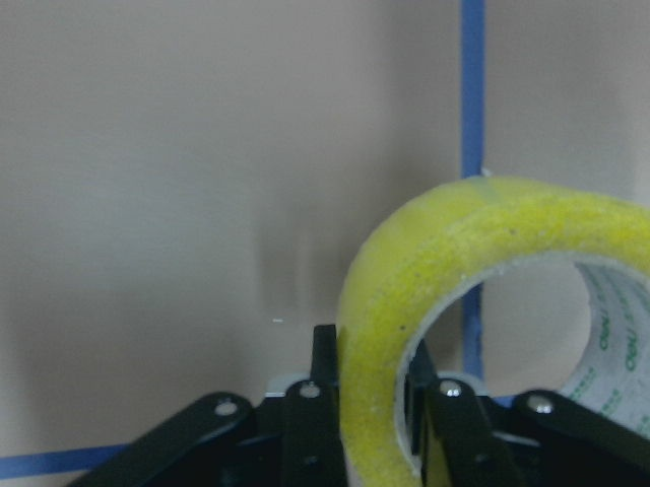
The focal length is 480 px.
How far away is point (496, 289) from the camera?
0.644ft

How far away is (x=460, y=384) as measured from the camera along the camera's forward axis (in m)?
0.116

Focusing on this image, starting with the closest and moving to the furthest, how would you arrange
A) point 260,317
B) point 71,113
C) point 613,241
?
point 613,241
point 71,113
point 260,317

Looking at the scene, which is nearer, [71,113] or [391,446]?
[391,446]

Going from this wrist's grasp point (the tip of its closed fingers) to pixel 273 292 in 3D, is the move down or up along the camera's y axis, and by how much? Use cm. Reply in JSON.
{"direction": "up", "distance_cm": 1.9}

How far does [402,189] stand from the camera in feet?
0.598

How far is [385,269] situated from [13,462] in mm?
163

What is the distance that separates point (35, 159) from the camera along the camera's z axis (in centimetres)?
15.9

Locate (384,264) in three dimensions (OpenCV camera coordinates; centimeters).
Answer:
(1.3, 0.6, 12.4)

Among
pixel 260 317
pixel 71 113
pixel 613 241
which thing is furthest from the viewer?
pixel 260 317

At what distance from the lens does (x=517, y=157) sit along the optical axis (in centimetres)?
18.7

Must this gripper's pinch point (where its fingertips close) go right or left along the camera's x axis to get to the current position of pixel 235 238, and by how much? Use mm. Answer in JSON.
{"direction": "left", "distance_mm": 48}

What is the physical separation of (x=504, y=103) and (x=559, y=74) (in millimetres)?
25

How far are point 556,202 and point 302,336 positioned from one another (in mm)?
109

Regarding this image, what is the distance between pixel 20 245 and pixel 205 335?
71 mm

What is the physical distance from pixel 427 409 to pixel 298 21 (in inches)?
5.19

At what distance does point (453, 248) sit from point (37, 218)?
0.140 meters

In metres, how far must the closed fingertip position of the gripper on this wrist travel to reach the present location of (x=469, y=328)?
0.059

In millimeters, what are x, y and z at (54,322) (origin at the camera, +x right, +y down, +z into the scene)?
(-100, 29, 170)

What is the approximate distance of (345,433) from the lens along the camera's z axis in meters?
0.125

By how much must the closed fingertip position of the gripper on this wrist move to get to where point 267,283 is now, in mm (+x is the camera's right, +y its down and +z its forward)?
(-36, -23, 21)

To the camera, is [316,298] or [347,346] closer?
[347,346]

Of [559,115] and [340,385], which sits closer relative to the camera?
[340,385]

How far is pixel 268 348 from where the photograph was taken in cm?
18.5

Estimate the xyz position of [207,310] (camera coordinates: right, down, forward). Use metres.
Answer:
(-0.047, 0.026, 0.179)

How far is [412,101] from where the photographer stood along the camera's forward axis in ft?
0.578

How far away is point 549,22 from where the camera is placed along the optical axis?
179 mm
